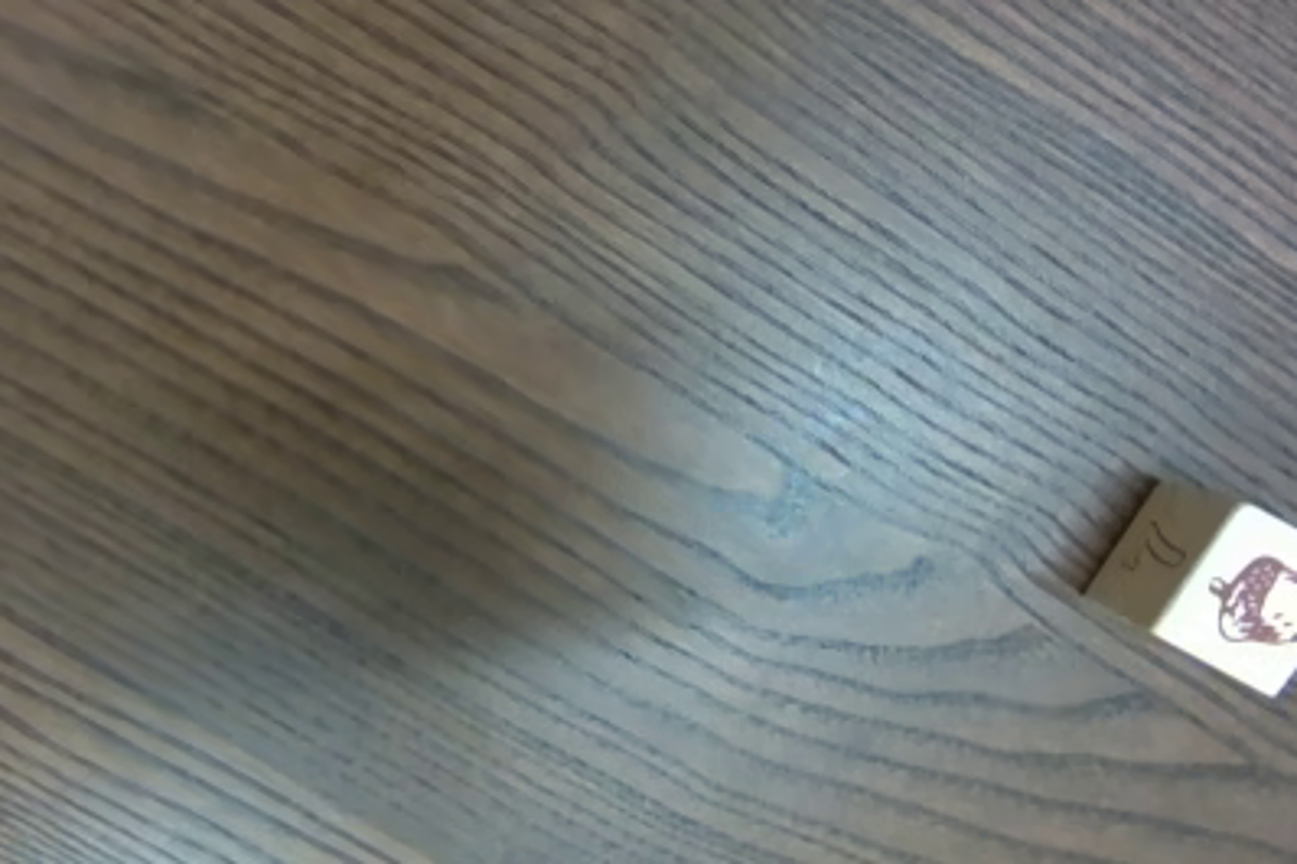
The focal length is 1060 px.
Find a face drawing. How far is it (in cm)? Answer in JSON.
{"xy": [1275, 611], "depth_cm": 20.6}
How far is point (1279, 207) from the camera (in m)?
0.22
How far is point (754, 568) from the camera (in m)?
0.24
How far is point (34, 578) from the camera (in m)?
0.24
